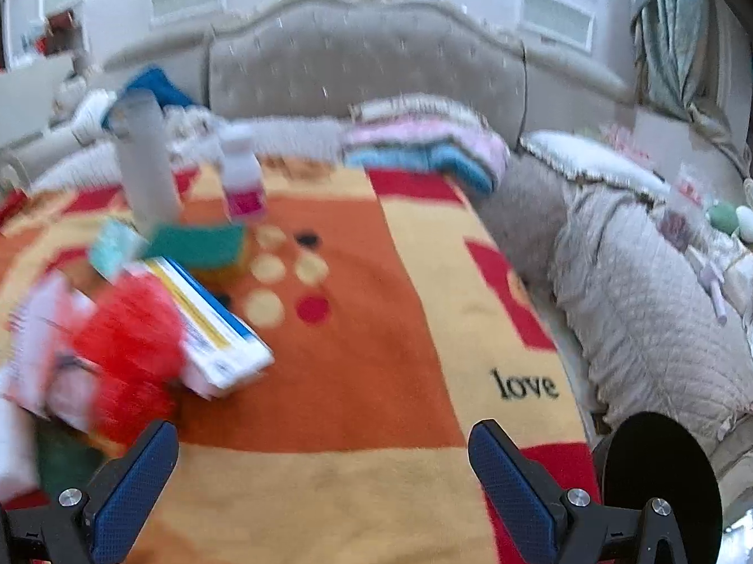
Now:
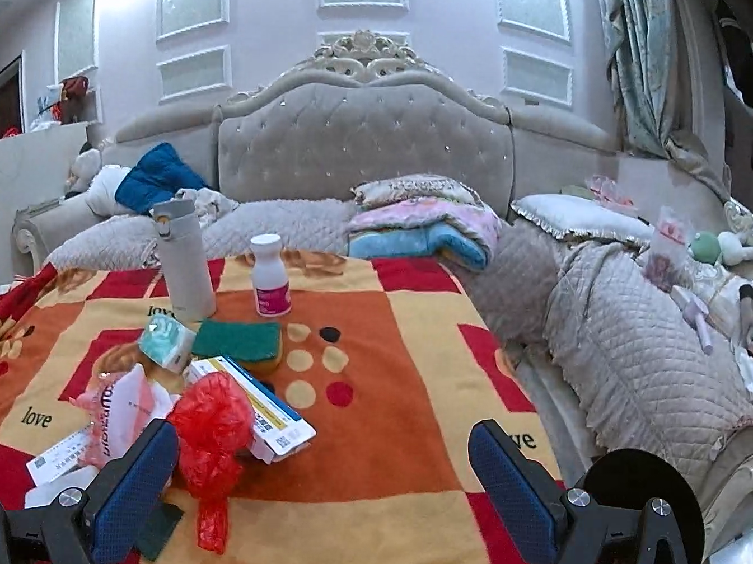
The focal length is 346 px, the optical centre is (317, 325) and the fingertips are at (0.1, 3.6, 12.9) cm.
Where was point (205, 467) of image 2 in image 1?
[121, 399]
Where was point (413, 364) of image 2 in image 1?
[408, 277]
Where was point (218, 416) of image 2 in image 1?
[134, 329]
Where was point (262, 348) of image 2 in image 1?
[221, 253]
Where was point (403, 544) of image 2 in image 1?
[381, 520]
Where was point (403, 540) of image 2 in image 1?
[382, 515]
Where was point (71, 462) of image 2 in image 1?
out of view
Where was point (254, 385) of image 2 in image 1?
[200, 295]
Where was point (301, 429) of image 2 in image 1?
[251, 352]
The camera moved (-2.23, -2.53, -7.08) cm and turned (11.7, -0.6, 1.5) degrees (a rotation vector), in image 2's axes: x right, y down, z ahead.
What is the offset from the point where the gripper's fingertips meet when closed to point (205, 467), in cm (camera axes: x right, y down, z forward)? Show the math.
Match in image 1: (121, 399)
Lens distortion: too large to triangulate
Depth by eye ~ 21.5 cm
Right of the camera ~ -7.7 cm
Down from the camera ~ 9.8 cm
Offset = (right, down, depth) - fingertips = (-7.7, 9.8, 21.5) - (0.1, 3.6, 12.9) = (-7.8, 6.2, 8.6) cm
Between the fingers? no
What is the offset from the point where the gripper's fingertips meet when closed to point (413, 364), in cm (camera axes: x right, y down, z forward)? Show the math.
Match in image 1: (408, 277)
Lens distortion: too large to triangulate
Depth by eye ~ 36.4 cm
Right of the camera ~ 10.4 cm
Down from the camera ~ 4.2 cm
Offset = (right, down, depth) - fingertips = (10.4, 4.2, 36.4) - (0.1, 3.6, 12.9) = (10.3, 0.6, 23.5) cm
Between the fingers? no
